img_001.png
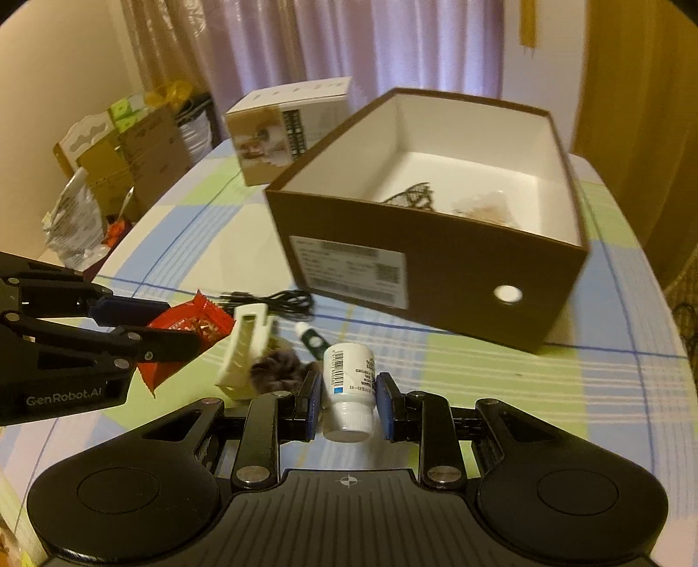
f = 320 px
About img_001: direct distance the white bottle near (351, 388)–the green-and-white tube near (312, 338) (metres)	0.149
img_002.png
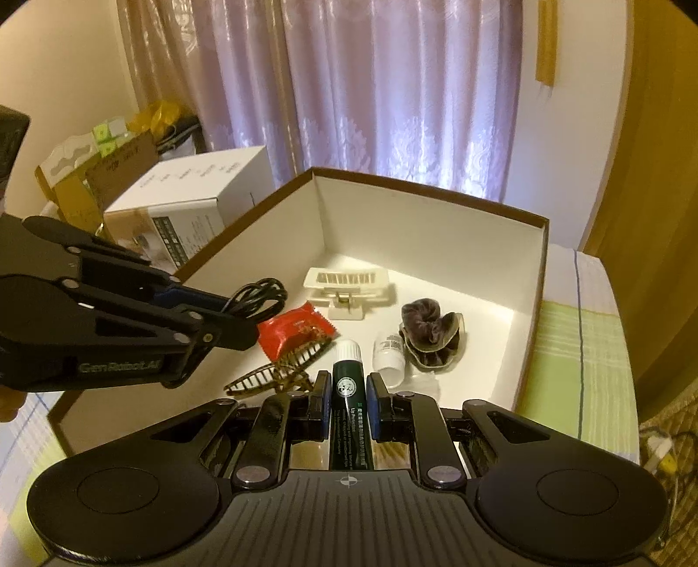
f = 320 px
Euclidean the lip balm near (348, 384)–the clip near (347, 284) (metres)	0.209
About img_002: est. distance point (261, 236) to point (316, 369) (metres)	0.135
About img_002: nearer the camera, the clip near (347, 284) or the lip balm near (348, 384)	lip balm
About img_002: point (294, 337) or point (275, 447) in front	point (275, 447)
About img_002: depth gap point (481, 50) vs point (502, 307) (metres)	0.466
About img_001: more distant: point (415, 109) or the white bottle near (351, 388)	point (415, 109)
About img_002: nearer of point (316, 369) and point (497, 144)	point (316, 369)
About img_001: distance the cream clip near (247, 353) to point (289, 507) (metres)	0.225
